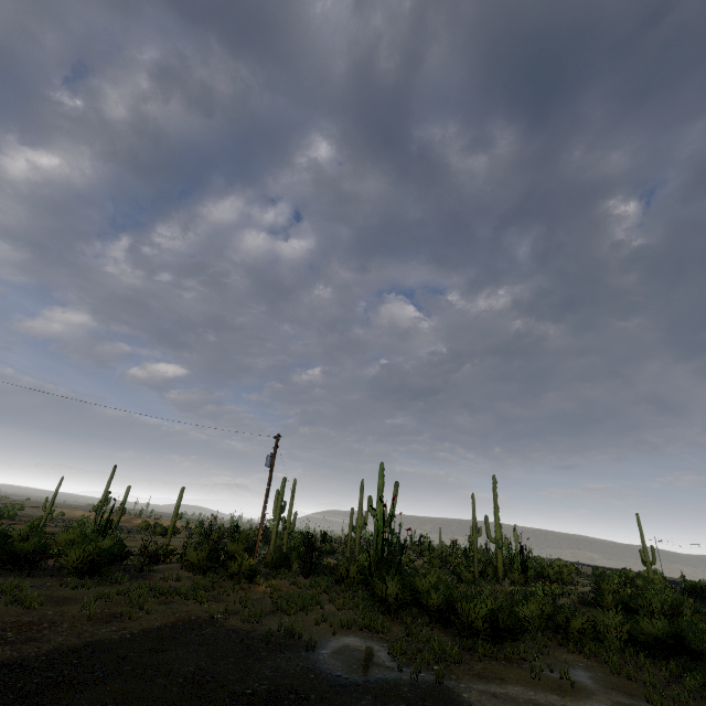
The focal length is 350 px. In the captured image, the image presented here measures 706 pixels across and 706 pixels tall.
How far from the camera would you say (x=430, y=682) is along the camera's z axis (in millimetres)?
8984

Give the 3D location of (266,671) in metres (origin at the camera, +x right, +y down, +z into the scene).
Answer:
(-2.05, 7.53, 8.35)

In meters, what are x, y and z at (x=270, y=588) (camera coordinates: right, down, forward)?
(-4.01, 11.49, 17.22)

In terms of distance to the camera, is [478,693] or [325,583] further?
[325,583]

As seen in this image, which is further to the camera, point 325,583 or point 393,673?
point 325,583

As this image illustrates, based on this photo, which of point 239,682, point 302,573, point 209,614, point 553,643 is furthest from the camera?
point 302,573

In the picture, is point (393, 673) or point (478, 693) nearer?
point (478, 693)

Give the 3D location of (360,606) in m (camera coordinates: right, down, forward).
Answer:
(0.31, 10.93, 15.23)

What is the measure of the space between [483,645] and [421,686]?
17.4ft

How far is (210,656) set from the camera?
29.1ft

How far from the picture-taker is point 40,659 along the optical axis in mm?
7559

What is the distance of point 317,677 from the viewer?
841 cm

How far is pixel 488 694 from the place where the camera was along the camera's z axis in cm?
872

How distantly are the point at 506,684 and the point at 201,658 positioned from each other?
805 centimetres

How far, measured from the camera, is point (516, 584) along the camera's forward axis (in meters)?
32.6

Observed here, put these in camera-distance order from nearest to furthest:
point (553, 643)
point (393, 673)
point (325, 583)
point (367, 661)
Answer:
1. point (393, 673)
2. point (367, 661)
3. point (553, 643)
4. point (325, 583)

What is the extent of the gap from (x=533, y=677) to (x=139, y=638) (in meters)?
11.1

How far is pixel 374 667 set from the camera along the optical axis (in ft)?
31.3

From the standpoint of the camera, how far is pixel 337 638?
38.8 feet

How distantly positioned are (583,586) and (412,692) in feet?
143

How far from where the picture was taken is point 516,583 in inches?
1291

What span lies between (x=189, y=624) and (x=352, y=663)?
545cm

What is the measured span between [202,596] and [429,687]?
9828mm
